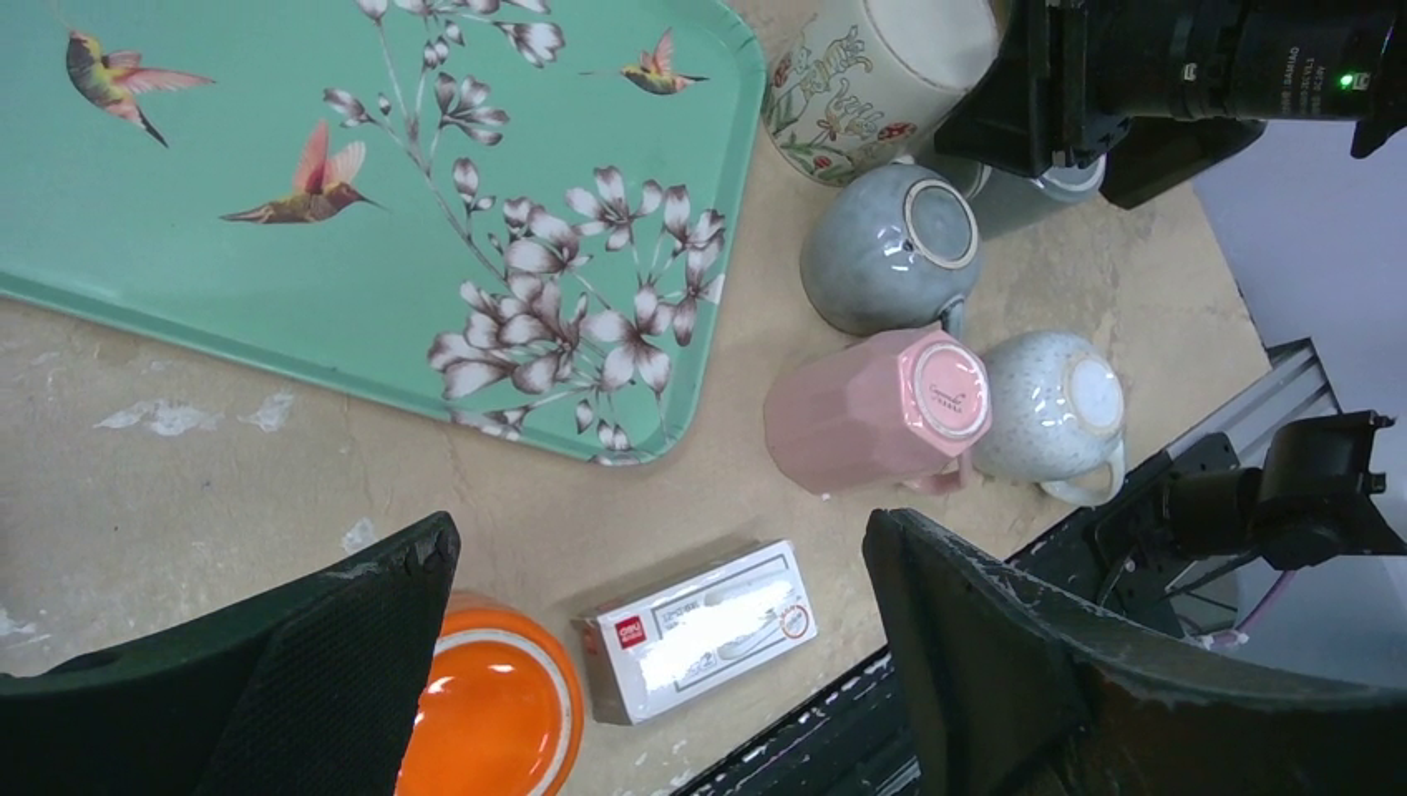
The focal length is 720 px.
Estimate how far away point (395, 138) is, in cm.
35.8
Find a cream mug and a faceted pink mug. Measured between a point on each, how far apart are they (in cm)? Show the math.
Cream mug: at (886, 58), depth: about 37.7 cm
Faceted pink mug: at (876, 415), depth: about 34.2 cm
Gap in the image plane: about 19.0 cm
Depth gap = 37.7 - 34.2 = 3.5 cm
Distance = sqrt(gap in the image plane^2 + depth gap^2) = sqrt(19.0^2 + 3.5^2) = 19.3 cm
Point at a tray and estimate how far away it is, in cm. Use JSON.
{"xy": [472, 277], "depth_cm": 36.1}
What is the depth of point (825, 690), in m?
0.412
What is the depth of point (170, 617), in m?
0.286
